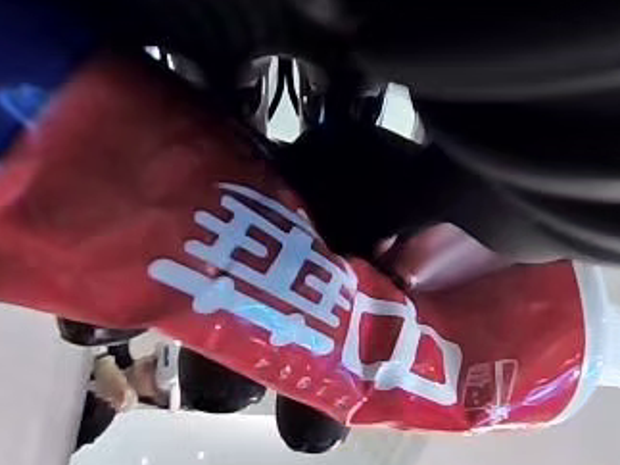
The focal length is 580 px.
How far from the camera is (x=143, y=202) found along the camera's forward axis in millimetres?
75

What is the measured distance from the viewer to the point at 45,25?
0.07m

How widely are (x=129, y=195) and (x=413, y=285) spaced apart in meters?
0.06

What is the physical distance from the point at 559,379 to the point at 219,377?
0.238 ft

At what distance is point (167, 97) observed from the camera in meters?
0.08

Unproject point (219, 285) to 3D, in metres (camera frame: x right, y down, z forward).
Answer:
(-0.013, 0.008, 0.081)

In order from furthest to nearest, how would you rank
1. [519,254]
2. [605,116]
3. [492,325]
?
[492,325]
[519,254]
[605,116]

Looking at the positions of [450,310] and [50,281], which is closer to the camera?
[50,281]

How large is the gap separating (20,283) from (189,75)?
1.39 inches

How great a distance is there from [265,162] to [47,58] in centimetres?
3.1

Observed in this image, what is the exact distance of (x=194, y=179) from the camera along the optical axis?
0.258ft

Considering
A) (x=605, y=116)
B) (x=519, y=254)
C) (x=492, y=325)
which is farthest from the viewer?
(x=492, y=325)

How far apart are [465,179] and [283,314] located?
0.04m

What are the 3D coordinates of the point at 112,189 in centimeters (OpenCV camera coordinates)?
(-2.4, -0.5, 7.3)

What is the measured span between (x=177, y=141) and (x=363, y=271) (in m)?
0.04

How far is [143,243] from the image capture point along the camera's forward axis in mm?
76

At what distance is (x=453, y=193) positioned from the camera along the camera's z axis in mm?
95

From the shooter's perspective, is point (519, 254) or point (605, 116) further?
point (519, 254)

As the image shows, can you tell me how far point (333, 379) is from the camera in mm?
93

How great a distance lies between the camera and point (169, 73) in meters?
0.08

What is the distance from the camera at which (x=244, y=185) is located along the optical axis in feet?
0.27

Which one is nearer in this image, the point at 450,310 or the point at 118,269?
the point at 118,269

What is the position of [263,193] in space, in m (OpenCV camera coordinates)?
(-0.007, -0.005, 0.085)
